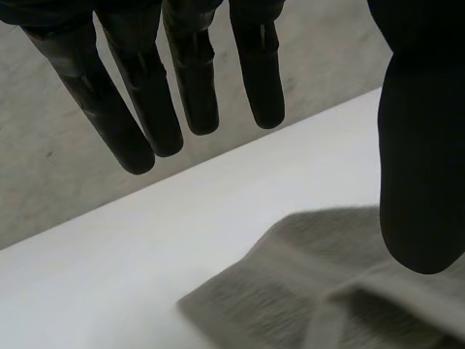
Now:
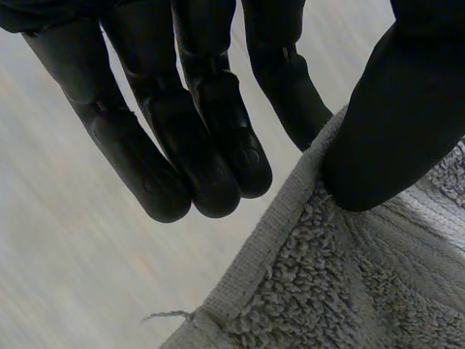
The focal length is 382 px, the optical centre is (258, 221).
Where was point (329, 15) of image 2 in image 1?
out of view
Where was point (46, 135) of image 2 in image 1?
out of view
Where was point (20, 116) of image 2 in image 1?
out of view
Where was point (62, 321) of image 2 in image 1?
out of view
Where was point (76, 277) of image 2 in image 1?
out of view
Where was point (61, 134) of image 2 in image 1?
out of view
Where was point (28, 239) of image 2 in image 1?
out of view
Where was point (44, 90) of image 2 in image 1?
out of view
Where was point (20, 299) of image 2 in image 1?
out of view
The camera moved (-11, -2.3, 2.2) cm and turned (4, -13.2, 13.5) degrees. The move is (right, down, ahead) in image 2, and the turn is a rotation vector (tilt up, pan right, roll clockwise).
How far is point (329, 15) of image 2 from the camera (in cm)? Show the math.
Match in image 1: out of view, so can't triangulate
Depth by eye ≈ 58.5 cm
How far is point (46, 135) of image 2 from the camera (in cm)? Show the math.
Match in image 1: out of view, so can't triangulate
Depth by eye ≈ 47.5 cm
